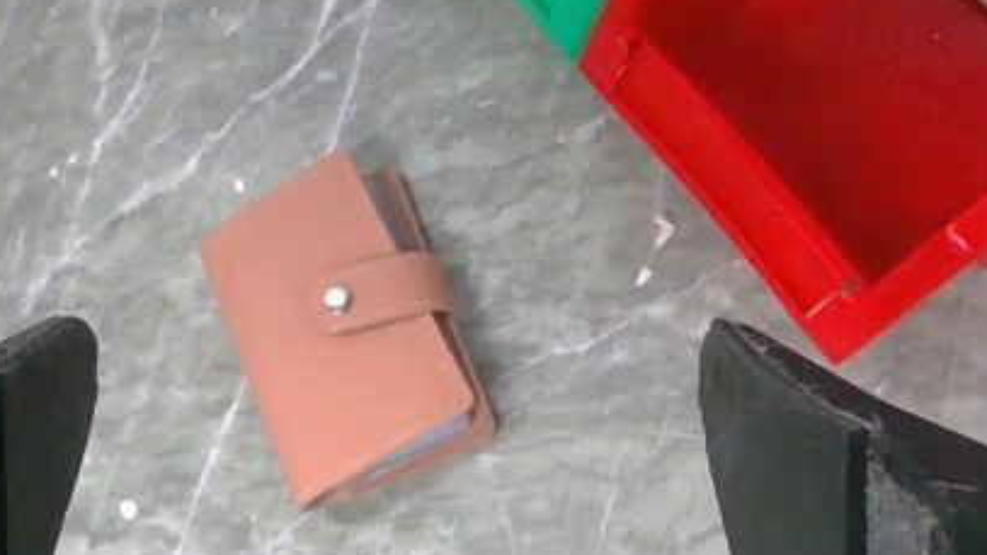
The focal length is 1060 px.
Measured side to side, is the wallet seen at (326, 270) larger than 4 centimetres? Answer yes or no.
yes
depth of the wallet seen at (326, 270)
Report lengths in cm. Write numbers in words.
thirty-seven centimetres
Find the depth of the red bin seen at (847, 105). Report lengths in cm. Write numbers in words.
thirty-three centimetres
